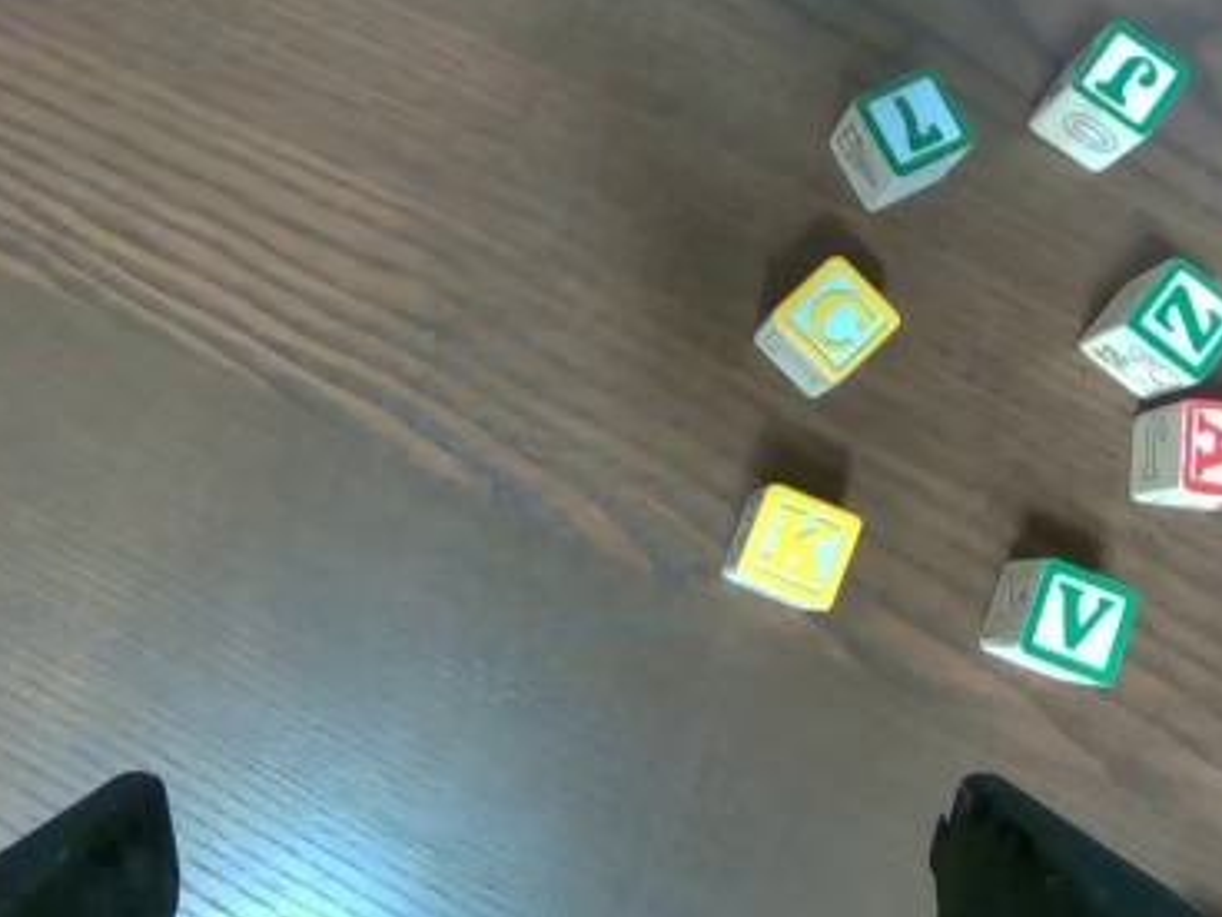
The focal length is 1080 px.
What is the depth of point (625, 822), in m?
0.341
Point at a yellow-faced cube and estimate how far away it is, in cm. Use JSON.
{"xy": [795, 539], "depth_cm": 32.3}
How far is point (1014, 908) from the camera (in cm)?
8.1
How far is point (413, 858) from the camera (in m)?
0.338
